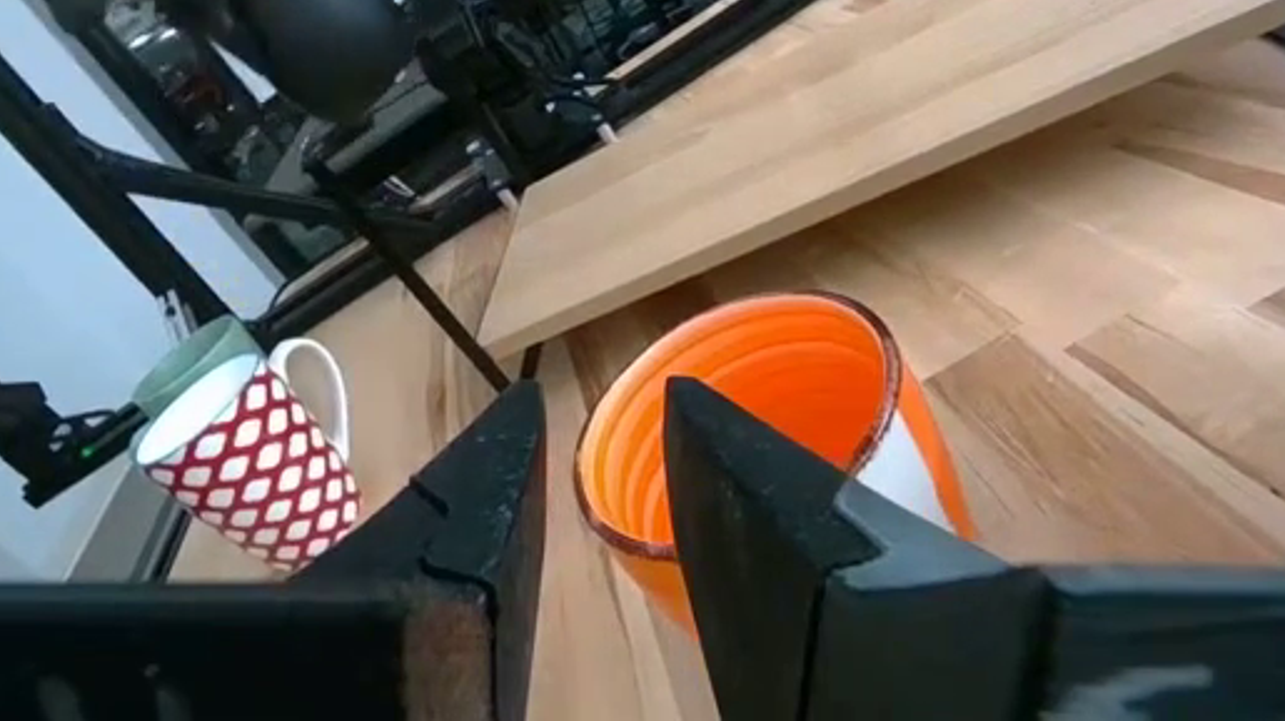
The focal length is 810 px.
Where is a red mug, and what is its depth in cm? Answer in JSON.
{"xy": [240, 450], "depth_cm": 41.4}
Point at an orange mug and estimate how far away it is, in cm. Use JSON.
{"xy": [794, 350], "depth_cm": 23.0}
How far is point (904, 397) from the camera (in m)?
0.178
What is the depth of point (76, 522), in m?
3.012
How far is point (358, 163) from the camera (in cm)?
107.0
